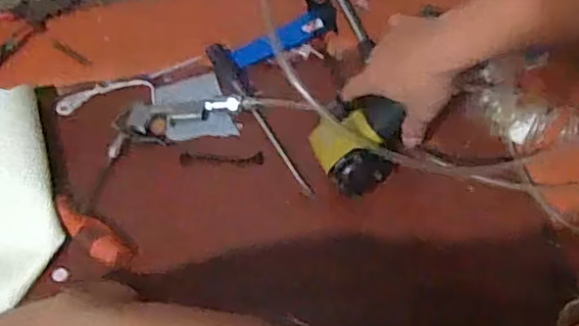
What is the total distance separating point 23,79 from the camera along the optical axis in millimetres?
770

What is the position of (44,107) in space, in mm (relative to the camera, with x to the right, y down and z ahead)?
(-290, -66, 734)

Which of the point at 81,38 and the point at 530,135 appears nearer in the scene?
the point at 530,135

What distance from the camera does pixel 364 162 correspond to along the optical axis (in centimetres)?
59.6

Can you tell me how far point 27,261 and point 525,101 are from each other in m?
0.55

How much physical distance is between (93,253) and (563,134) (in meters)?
0.51

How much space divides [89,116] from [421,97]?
39.7 centimetres

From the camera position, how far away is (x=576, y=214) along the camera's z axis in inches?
25.38

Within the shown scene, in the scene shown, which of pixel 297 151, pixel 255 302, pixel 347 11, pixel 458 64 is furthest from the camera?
pixel 347 11

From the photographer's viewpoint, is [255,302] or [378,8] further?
[378,8]

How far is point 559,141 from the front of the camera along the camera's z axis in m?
0.66

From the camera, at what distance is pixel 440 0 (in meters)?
0.79

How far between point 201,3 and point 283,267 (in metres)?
0.38

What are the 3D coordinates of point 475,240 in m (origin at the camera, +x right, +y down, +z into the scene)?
(0.194, 0.080, 0.644)

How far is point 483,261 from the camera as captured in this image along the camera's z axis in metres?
0.64

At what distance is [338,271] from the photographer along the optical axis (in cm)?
63.9

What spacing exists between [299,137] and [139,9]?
0.961 feet

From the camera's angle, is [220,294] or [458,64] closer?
[458,64]

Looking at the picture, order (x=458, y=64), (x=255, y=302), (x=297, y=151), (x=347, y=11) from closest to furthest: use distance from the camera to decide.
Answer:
(x=458, y=64)
(x=255, y=302)
(x=297, y=151)
(x=347, y=11)

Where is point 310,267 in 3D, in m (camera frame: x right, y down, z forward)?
(0.021, 0.108, 0.640)

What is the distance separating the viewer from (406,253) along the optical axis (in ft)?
2.12

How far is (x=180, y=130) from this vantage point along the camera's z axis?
708 millimetres
